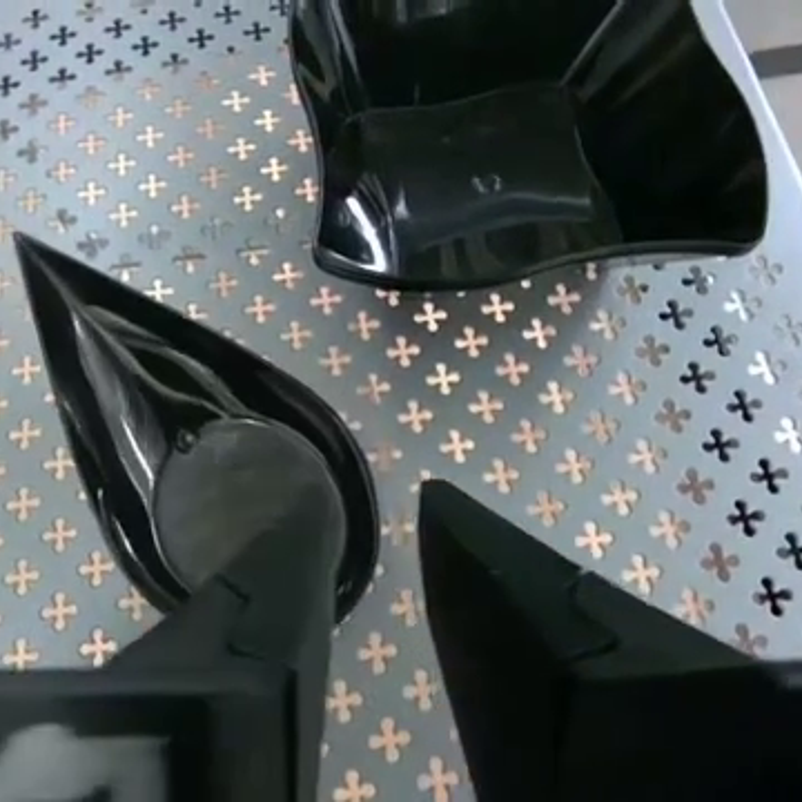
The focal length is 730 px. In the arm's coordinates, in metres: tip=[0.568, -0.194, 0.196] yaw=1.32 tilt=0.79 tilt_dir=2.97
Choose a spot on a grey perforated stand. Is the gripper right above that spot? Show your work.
Grey perforated stand: pixel (660, 448)
Where the gripper would land: (388, 556)
Error right in the picture ≈ 0.058 m
Error up in the picture ≈ 0.026 m
Picture right, in the arm's axes = (cos(yaw), sin(yaw)) = (cos(1.32), sin(1.32)) = (0.248, 0.969)
Picture up, in the arm's axes = (-sin(yaw), cos(yaw)) = (-0.969, 0.248)
Move = error right × picture right + error up × picture up = 0.058 × (0.248, 0.969) + 0.026 × (-0.969, 0.248) = (-0.011, 0.063) m
Target = tip + move = (0.568, -0.194) + (-0.011, 0.063) = (0.557, -0.131) m
Distance to move = √((-0.011)² + 0.063²) = 0.064 m
Lined up (within 0.02 m)? 0.064 ≥ 0.02, so no
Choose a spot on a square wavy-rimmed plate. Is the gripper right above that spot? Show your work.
Square wavy-rimmed plate: pixel (538, 134)
Where the gripper would land: (388, 556)
Error right in the picture ≈ 0.041 m
Error up in the picture ≈ 0.103 m
Picture right, in the arm's axes = (cos(yaw), sin(yaw)) = (cos(1.32), sin(1.32)) = (0.248, 0.969)
Picture up, in the arm's axes = (-sin(yaw), cos(yaw)) = (-0.969, 0.248)
Move = error right × picture right + error up × picture up = 0.041 × (0.248, 0.969) + 0.103 × (-0.969, 0.248) = (-0.090, 0.065) m
Target = tip + move = (0.568, -0.194) + (-0.090, 0.065) = (0.478, -0.129) m
Distance to move = √((-0.090)² + 0.065²) = 0.111 m
Lined up (within 0.02 m)? 0.111 ≥ 0.02, so no
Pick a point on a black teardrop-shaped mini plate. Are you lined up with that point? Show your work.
Black teardrop-shaped mini plate: pixel (137, 402)
Where the gripper would land: (388, 556)
Error right in the picture ≈ -0.046 m
Error up in the picture ≈ 0.028 m
Picture right, in the arm's axes = (cos(yaw), sin(yaw)) = (cos(1.32), sin(1.32)) = (0.248, 0.969)
Picture up, in the arm's axes = (-sin(yaw), cos(yaw)) = (-0.969, 0.248)
Move = error right × picture right + error up × picture up = -0.046 × (0.248, 0.969) + 0.028 × (-0.969, 0.248) = (-0.039, -0.038) m
Target = tip + move = (0.568, -0.194) + (-0.039, -0.038) = (0.529, -0.232) m
Distance to move = √((-0.039)² + (-0.038)²) = 0.054 m
Lined up (within 0.02 m)? 0.054 ≥ 0.02, so no
